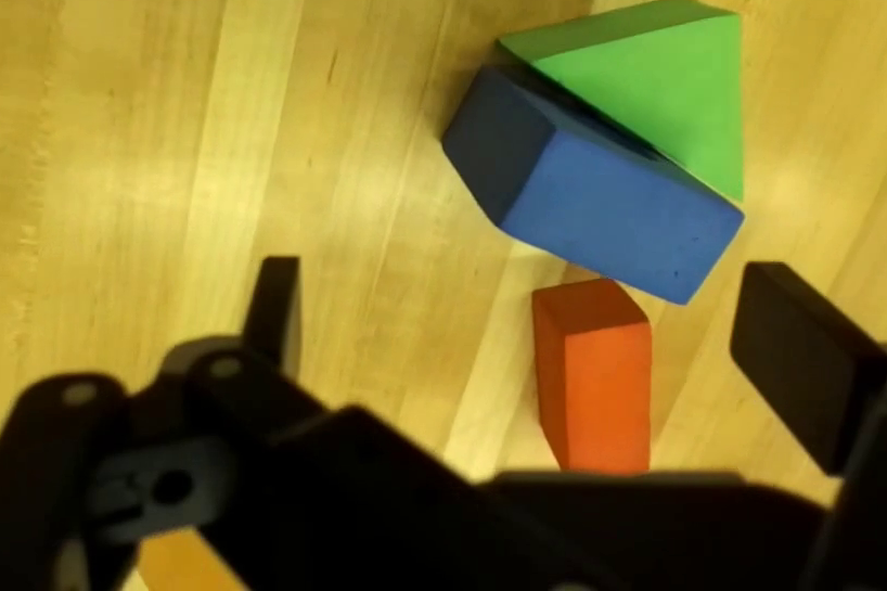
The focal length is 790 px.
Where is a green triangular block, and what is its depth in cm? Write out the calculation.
Position in the image: (667, 82)
Opposite edges: (620, 124), (701, 3)
Size in pixels = √((701 − 620)² + (124 − 3)²) = 146 px
Physical size ≈ 5.1 cm
Depth = focal length × physical size / size in pixels = 790 × 5.1 / 146 = 27.6 cm
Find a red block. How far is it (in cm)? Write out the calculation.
Position in the image: (607, 397)
Opposite edges: (535, 380), (650, 375)
Size in pixels = √((650 − 535)² + (380 − 375)²) = 115 px
Physical size ≈ 4.8 cm
Depth = focal length × physical size / size in pixels = 790 × 4.8 / 115 = 33.0 cm
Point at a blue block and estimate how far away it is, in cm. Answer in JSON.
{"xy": [618, 213], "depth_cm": 24.3}
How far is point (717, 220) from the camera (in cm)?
24.7
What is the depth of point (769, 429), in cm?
39.7
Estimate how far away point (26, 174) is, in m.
0.286
